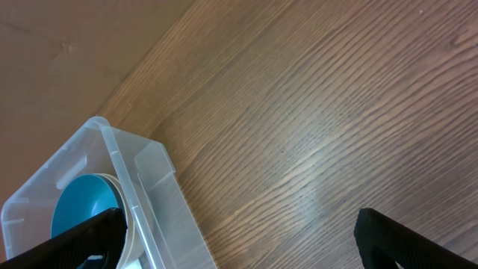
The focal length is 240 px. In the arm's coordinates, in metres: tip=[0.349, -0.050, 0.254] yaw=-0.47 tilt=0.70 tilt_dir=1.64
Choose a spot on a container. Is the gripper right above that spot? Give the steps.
Container: at (173, 249)
Going straight down, the gripper lands at: (314, 187)
Error right in the picture: about -0.234 m
Error up in the picture: about -0.112 m
Picture right, in the arm's axes = (cos(yaw), sin(yaw)) = (cos(-0.47), sin(-0.47)) = (0.892, -0.453)
Picture up, in the arm's axes = (-sin(yaw), cos(yaw)) = (0.453, 0.892)
Move = error right * picture right + error up * picture up = -0.234 * (0.892, -0.453) + (-0.112) * (0.453, 0.892) = (-0.259, 0.006) m
Target = tip + move = (0.349, -0.050) + (-0.259, 0.006) = (0.090, -0.044) m
Distance to move = sqrt((-0.259)^2 + 0.006^2) = 0.259 m
Lined up (within 0.02 m)? 0.259 >= 0.02, so no
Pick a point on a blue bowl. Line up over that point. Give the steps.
Blue bowl: at (88, 196)
Going straight down, the gripper lands at: (314, 187)
Error right in the picture: about -0.382 m
Error up in the picture: about -0.028 m
Picture right, in the arm's axes = (cos(yaw), sin(yaw)) = (cos(-0.47), sin(-0.47)) = (0.892, -0.453)
Picture up, in the arm's axes = (-sin(yaw), cos(yaw)) = (0.453, 0.892)
Move = error right * picture right + error up * picture up = -0.382 * (0.892, -0.453) + (-0.028) * (0.453, 0.892) = (-0.353, 0.148) m
Target = tip + move = (0.349, -0.050) + (-0.353, 0.148) = (-0.004, 0.098) m
Distance to move = sqrt((-0.353)^2 + 0.148^2) = 0.383 m
Lined up before the move (within 0.02 m)? 0.383 >= 0.02, so no
